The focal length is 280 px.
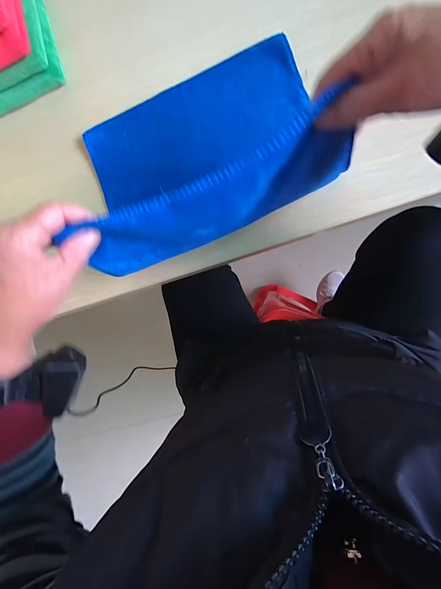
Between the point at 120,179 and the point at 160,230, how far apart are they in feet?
0.566

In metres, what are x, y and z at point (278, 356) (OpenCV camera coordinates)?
(0.052, 0.056, 0.253)

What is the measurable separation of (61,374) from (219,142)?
317 mm

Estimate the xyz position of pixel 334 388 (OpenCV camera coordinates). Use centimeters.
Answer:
(7.3, 6.0, 17.9)

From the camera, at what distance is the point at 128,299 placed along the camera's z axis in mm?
672

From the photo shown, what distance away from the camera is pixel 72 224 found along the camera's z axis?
9.09 inches

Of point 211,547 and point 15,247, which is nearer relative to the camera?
point 211,547

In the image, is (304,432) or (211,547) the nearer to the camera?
(211,547)

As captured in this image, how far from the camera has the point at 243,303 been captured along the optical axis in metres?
0.555

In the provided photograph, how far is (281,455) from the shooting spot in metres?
0.146

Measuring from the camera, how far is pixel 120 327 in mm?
664

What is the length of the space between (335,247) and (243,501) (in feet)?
3.435

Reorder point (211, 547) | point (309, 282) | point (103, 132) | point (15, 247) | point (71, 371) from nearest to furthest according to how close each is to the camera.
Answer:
1. point (211, 547)
2. point (15, 247)
3. point (71, 371)
4. point (103, 132)
5. point (309, 282)

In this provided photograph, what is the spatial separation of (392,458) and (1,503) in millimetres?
312

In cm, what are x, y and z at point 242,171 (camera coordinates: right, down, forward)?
(1.6, -9.2, 20.8)

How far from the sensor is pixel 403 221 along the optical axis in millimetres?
486

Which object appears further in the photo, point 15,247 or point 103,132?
point 103,132

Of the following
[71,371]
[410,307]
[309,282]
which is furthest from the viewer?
[309,282]

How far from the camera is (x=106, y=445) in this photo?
470mm

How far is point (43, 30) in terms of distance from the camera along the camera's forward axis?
0.381 meters

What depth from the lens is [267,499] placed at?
0.132 m

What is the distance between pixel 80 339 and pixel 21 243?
0.451 metres

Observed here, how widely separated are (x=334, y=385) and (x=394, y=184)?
0.258 m
